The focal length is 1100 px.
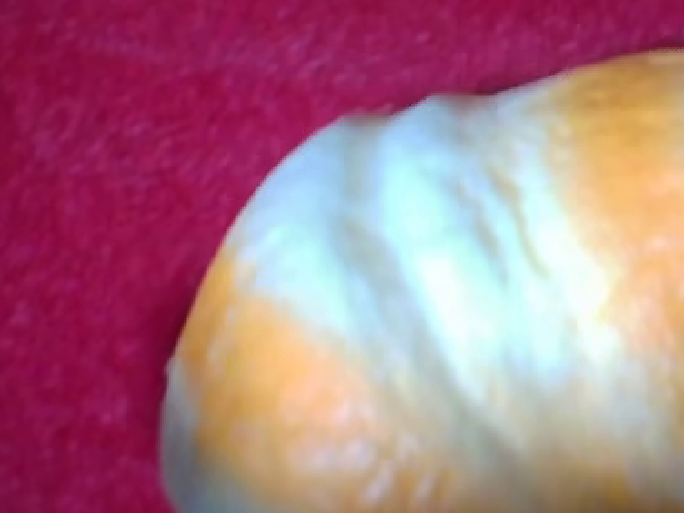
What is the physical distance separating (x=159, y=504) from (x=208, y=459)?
0.184ft

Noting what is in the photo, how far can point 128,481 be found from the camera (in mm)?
163

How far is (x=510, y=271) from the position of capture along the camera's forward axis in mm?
104

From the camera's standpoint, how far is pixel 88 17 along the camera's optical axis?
0.481ft

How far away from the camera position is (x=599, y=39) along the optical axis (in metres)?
0.136

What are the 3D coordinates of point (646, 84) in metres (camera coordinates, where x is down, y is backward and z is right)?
(-0.018, -0.112, 0.031)

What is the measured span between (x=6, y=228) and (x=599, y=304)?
0.296ft

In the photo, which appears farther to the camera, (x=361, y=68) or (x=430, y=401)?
(x=361, y=68)

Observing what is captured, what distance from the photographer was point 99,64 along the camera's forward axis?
148 mm

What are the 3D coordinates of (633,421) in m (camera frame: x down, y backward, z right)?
(0.015, -0.100, 0.026)

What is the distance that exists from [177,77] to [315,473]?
65 mm

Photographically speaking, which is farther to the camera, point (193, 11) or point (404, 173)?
point (193, 11)

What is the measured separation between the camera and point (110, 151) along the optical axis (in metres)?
0.151

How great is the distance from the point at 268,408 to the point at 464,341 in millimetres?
20

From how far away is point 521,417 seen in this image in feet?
0.330

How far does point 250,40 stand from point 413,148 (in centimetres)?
3.9

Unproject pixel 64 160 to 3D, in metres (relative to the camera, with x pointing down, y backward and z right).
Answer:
(-0.013, -0.152, -0.038)

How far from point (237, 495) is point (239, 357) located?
13 millimetres

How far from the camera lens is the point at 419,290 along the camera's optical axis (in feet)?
0.342

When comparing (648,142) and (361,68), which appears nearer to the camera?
(648,142)

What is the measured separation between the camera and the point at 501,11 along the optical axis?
0.450 ft
